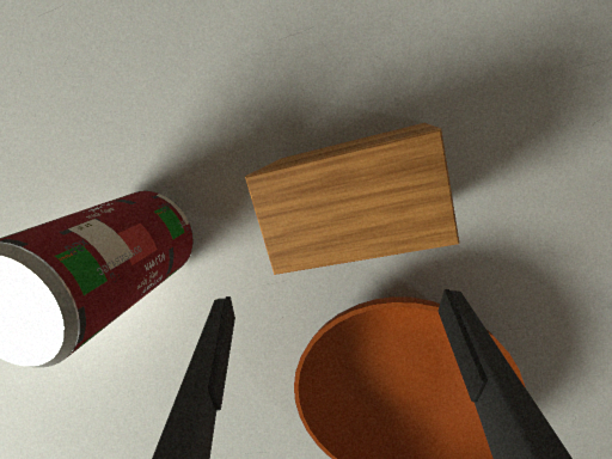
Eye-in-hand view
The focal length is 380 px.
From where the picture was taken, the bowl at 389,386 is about twenty-nine centimetres away.
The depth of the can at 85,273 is eighteen centimetres.
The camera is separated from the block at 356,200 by eighteen centimetres.
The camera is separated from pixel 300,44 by twenty-three centimetres.
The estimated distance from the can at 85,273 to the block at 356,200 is thirteen centimetres.
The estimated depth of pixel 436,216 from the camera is seventeen centimetres.
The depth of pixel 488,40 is twenty-one centimetres.
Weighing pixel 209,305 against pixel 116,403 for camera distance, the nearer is pixel 209,305.
